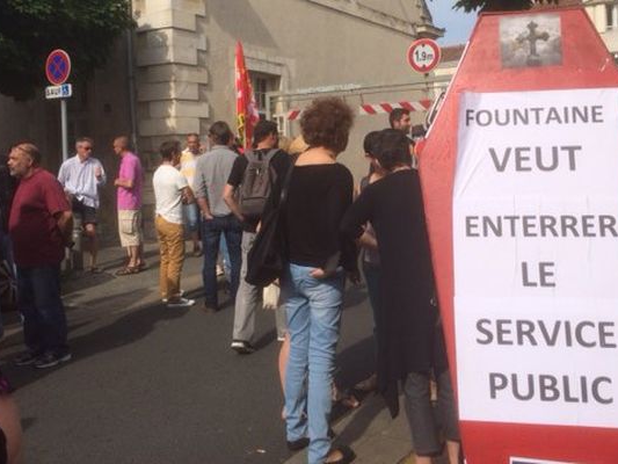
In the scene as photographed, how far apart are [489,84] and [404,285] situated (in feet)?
3.72

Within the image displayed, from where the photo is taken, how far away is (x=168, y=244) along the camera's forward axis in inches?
333

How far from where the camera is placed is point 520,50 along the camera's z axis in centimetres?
264

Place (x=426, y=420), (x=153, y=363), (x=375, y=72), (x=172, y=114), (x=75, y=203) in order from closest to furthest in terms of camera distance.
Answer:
(x=426, y=420) → (x=153, y=363) → (x=75, y=203) → (x=172, y=114) → (x=375, y=72)

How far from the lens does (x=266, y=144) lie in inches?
234

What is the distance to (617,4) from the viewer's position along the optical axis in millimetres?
50714

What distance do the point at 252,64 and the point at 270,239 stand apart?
42.3ft

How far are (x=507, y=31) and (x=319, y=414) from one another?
6.97ft

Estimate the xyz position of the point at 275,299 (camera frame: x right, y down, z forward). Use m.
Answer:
(-0.28, 0.56, 6.83)

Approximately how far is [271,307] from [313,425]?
3429 millimetres

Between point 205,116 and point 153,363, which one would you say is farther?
point 205,116

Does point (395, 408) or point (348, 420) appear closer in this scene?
point (395, 408)

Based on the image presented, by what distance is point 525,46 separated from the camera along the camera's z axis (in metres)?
2.63

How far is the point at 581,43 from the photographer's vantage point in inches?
102

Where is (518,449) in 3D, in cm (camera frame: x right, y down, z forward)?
(65, 67, 257)

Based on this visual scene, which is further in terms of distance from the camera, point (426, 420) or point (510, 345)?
point (426, 420)

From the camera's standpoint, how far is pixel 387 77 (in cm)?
2276

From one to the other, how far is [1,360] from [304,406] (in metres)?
3.17

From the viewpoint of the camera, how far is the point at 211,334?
7205 millimetres

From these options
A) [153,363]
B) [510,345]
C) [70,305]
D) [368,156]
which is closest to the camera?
[510,345]

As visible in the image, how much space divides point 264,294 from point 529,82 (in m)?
4.50

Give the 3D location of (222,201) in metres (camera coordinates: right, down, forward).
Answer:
(-0.80, -0.28, 7.55)

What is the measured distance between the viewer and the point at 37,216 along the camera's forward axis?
5997 millimetres
